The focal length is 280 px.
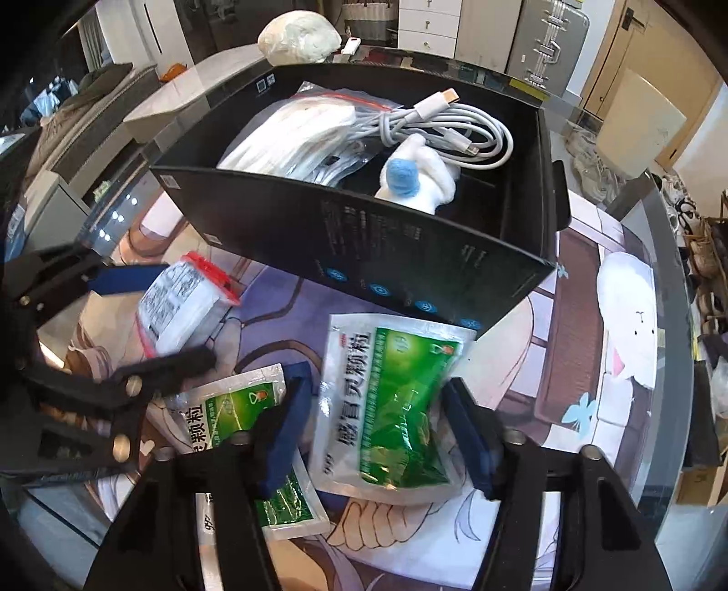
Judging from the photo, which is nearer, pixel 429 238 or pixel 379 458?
pixel 429 238

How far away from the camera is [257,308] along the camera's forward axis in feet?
0.466

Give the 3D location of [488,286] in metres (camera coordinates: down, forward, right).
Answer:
(-0.010, 0.088, 0.037)

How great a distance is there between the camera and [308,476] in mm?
110

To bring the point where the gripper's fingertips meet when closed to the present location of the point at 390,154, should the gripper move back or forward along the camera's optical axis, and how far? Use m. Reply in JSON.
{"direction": "forward", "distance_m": 0.047}

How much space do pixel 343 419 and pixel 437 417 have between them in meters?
0.041

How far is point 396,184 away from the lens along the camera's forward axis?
0.103 m

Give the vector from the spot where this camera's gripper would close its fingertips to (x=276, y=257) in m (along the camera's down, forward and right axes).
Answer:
(-0.066, 0.006, -0.053)

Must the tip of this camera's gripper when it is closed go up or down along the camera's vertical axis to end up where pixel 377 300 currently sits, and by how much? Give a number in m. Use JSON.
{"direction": "up", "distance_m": 0.044}

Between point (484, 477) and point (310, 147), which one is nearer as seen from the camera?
point (484, 477)

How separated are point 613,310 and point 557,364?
0.230 ft

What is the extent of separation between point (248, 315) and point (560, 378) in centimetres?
17.5

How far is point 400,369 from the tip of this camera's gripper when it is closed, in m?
0.021

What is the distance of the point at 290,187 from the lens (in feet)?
0.259

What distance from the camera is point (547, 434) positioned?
11.7 centimetres

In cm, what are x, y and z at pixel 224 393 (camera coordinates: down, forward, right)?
(3.9, 12.0, -7.6)

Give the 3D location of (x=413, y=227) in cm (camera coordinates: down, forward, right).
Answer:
(-2.5, 7.7, 1.0)

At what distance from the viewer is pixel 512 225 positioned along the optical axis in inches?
4.47

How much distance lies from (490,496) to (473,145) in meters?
0.164

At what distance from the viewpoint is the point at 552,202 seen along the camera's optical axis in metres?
0.074

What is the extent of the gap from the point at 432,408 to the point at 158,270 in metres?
0.169

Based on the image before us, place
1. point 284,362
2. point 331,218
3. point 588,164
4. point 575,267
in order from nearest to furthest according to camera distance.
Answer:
point 331,218
point 284,362
point 575,267
point 588,164

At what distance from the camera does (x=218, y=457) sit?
0.063 m

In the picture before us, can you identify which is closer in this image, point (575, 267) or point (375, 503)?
point (375, 503)

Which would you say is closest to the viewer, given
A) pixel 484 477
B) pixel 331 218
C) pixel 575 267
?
pixel 484 477

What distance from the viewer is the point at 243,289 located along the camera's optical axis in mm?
146

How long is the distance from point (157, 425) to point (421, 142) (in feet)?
0.715
